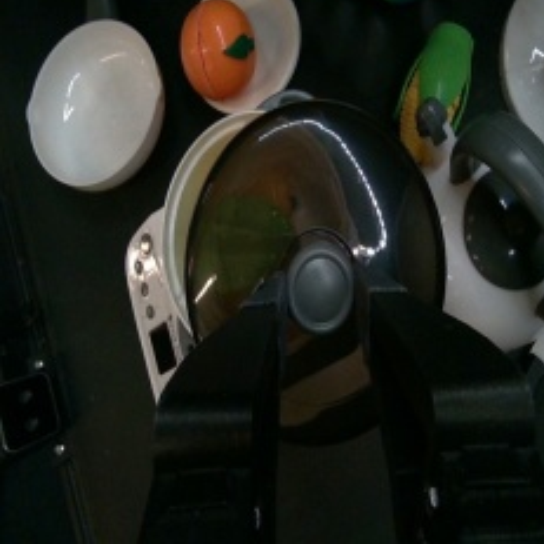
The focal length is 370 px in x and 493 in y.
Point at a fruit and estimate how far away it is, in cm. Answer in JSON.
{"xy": [217, 48], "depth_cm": 25.5}
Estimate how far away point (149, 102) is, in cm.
31.3
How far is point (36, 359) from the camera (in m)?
0.32
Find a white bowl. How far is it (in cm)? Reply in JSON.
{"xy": [95, 102], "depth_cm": 32.4}
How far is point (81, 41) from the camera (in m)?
0.32
